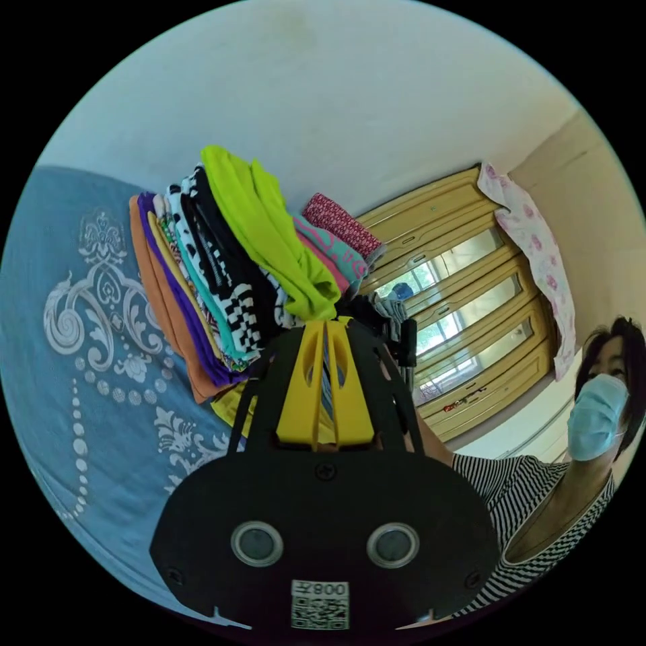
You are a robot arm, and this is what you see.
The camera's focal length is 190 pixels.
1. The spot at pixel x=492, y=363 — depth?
Roughly 1.42 m
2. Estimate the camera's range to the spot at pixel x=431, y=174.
Roughly 1.14 m
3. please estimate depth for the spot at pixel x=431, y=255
Roughly 1.35 m
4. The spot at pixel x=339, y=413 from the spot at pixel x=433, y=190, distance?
Roughly 1.87 m
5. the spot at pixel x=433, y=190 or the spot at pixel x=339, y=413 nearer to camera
The spot at pixel x=339, y=413
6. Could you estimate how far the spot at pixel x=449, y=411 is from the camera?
Roughly 1.59 m
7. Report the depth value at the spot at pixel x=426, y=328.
Roughly 1.54 m
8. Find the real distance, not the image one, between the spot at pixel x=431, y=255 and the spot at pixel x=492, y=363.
Roughly 1.24 m
